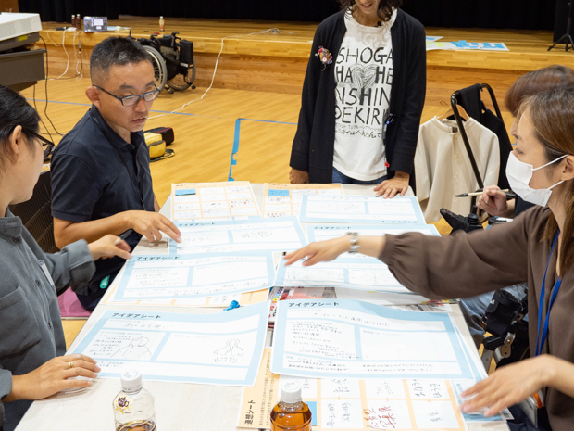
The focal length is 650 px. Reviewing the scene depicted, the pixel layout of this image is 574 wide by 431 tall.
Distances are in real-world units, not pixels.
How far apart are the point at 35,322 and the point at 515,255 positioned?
3.57 ft

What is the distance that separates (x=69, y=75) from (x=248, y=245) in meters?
7.45

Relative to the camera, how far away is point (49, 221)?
8.46 ft

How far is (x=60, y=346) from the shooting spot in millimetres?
1553

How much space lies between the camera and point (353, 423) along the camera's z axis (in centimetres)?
112

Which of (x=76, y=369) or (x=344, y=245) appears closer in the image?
(x=76, y=369)

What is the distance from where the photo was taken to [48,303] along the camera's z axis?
150cm

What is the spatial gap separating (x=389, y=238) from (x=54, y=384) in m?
0.82

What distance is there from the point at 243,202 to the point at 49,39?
743cm

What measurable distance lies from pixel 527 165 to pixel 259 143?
4130 millimetres

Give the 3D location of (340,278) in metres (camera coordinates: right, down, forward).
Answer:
(0.13, 0.16, 1.63)

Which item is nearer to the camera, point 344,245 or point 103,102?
point 344,245

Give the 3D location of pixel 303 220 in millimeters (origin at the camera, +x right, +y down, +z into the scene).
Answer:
(51, 14, 2030)

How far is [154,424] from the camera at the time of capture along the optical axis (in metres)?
0.97

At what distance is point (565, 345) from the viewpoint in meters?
1.27

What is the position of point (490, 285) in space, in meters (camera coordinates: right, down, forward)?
(0.49, 0.17, 1.56)

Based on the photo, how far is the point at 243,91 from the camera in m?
7.64

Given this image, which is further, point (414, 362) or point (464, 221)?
point (464, 221)

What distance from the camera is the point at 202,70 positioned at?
7842mm

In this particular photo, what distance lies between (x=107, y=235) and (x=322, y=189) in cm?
87

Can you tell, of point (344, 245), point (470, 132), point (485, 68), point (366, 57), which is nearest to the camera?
point (344, 245)

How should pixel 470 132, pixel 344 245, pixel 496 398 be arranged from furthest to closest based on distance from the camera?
pixel 470 132 > pixel 344 245 > pixel 496 398

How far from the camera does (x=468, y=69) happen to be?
6622mm
